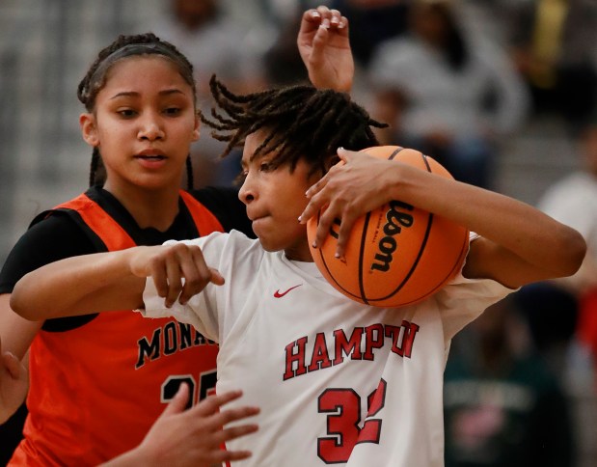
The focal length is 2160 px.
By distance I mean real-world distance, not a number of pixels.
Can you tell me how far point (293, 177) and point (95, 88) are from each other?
160cm

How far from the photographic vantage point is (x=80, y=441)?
7455 millimetres

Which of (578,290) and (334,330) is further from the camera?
(578,290)

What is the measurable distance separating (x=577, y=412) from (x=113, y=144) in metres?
8.76

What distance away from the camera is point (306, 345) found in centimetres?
642

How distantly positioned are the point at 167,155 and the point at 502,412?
649cm

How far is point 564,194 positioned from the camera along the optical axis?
15.4 m

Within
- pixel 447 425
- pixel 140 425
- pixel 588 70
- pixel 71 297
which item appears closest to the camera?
pixel 71 297

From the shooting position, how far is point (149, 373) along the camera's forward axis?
752 centimetres

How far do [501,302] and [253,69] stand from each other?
380 centimetres

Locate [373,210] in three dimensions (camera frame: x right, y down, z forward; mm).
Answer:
(210, -63, 6012)

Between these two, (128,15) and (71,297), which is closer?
(71,297)

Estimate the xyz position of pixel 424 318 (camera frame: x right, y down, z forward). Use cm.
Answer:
(38, 25, 641)

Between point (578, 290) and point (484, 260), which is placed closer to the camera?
point (484, 260)

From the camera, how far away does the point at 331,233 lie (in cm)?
614

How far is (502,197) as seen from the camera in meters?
5.97

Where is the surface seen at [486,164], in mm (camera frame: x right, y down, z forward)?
(1403, -514, 16089)

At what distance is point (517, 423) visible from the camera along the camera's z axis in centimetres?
1374

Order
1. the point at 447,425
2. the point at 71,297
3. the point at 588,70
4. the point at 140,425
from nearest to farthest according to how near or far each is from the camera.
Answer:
the point at 71,297
the point at 140,425
the point at 447,425
the point at 588,70

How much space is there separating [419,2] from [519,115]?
139cm

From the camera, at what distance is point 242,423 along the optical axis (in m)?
6.44

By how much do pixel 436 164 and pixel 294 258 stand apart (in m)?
0.66

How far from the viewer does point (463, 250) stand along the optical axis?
6211 millimetres
